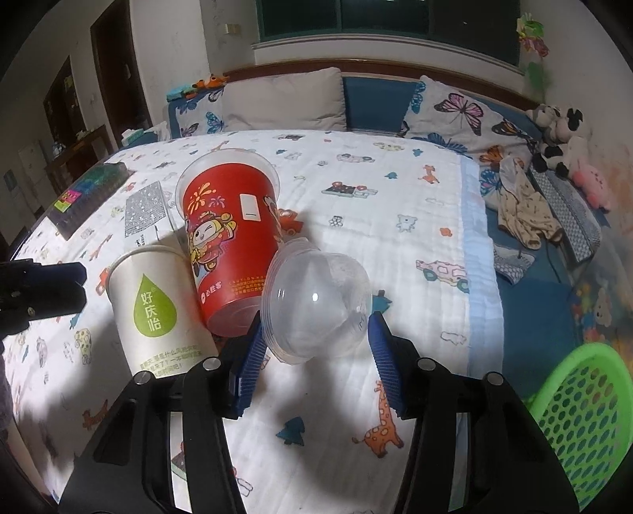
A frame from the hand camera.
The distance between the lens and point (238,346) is 88 millimeters.
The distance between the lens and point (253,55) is 1444 millimeters.
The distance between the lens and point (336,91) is 887 millimeters.
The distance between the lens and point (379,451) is 98 millimeters.
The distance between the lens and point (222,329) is 127 millimeters.
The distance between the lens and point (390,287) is 174 millimeters.
